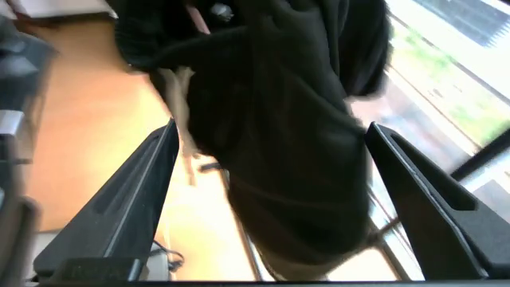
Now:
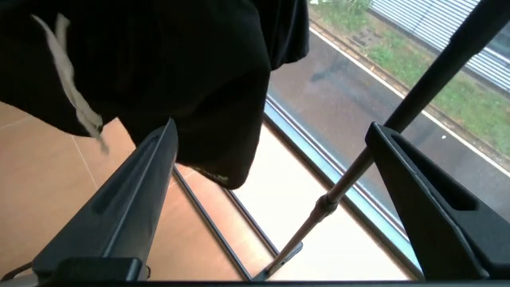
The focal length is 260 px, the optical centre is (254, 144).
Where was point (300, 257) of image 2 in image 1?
out of view
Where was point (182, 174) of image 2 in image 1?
hidden
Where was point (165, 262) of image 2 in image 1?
[195, 260]
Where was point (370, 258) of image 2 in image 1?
out of view
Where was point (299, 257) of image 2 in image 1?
out of view
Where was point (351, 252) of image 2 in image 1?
out of view
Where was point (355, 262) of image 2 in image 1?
out of view
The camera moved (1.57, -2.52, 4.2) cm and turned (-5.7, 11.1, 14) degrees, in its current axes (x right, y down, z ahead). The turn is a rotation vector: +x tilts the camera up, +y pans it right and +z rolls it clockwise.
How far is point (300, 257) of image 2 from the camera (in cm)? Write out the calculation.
Match in image 1: out of view, so can't triangulate
Estimated depth ≈ 123.4 cm
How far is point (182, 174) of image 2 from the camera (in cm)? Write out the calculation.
Match in image 1: hidden, so can't triangulate
Estimated depth ≈ 136.8 cm
